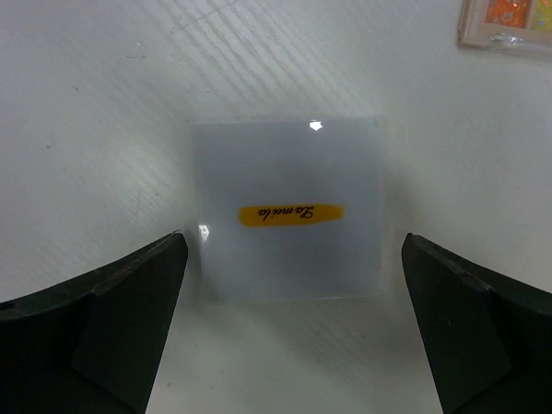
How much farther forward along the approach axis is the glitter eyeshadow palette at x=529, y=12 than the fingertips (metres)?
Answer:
It's 0.068 m.
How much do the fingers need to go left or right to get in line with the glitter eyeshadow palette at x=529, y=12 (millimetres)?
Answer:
Should be 95 mm to the right.
